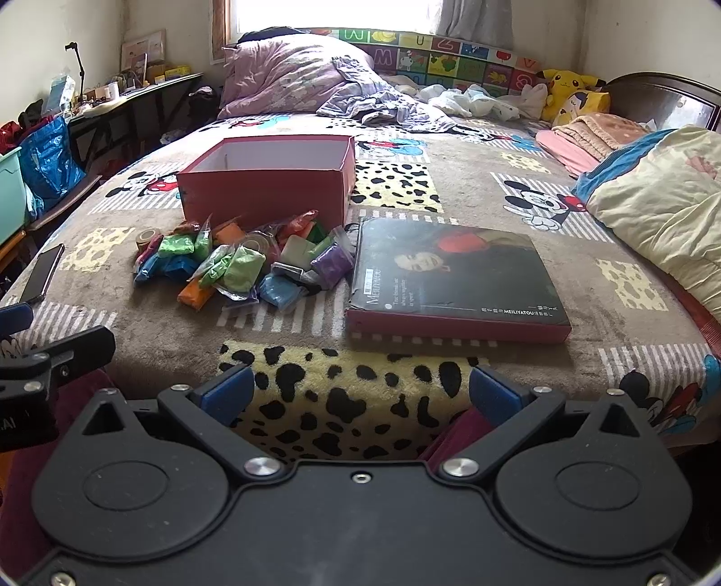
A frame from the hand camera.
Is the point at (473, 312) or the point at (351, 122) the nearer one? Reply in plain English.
the point at (473, 312)
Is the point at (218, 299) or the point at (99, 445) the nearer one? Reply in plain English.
the point at (99, 445)
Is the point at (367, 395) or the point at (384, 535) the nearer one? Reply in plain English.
the point at (384, 535)
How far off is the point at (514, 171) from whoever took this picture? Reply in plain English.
That's 81.3cm.
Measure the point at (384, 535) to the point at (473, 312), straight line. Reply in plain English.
34.6cm
